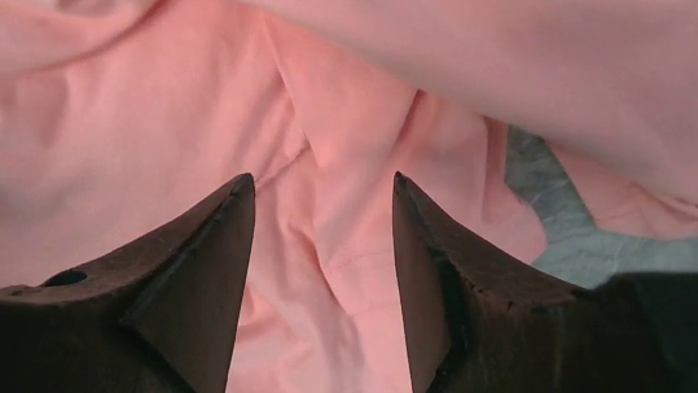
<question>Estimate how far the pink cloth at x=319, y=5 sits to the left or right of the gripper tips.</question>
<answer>left by 0.2cm</answer>
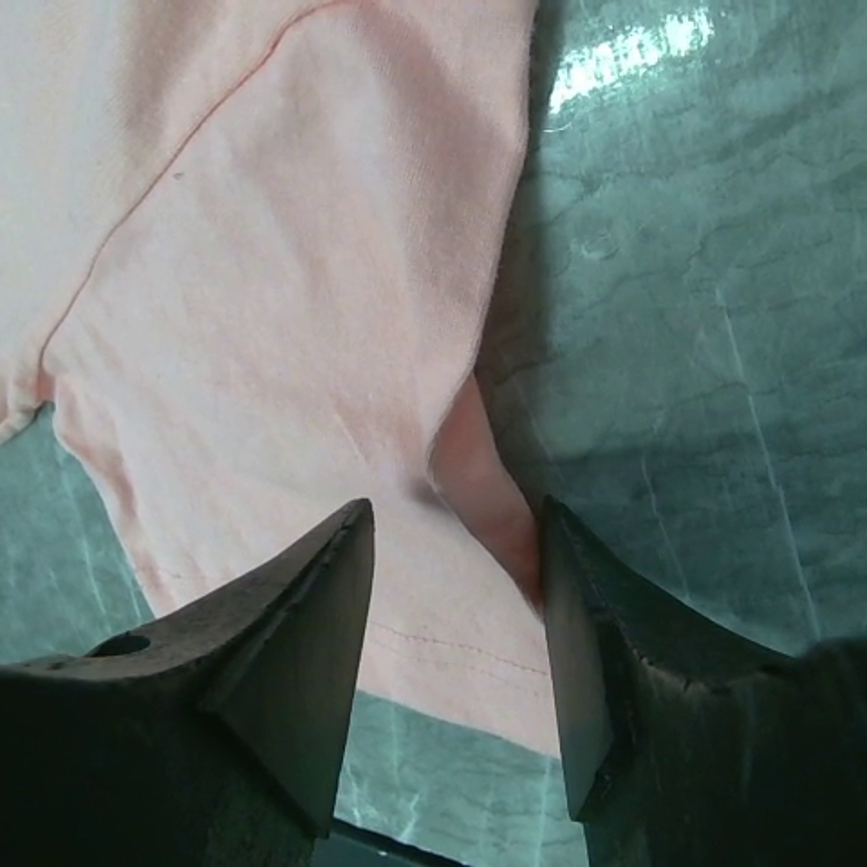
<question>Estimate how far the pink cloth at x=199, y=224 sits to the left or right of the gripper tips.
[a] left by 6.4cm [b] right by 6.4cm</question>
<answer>a</answer>
